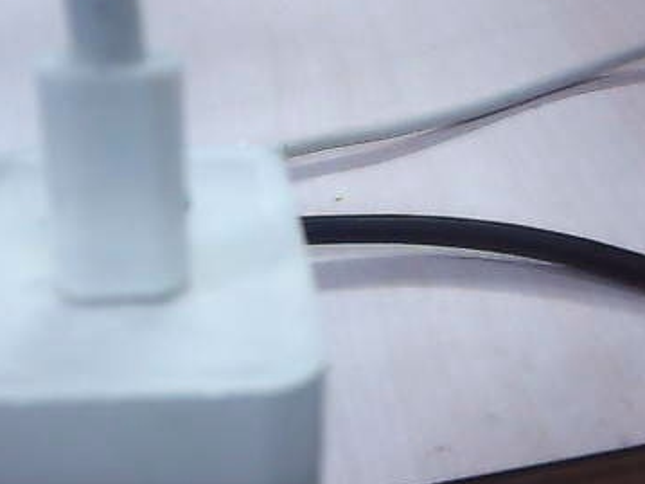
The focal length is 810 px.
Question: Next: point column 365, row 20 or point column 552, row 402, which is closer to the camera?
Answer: point column 552, row 402

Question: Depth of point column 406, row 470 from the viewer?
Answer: 6.7 inches, roughly.

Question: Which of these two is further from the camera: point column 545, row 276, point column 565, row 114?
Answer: Point column 565, row 114 is further away.

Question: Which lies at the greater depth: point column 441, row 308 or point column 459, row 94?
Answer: Point column 459, row 94 is the more distant one.

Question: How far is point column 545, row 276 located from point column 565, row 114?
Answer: My estimate is 2.3 inches.

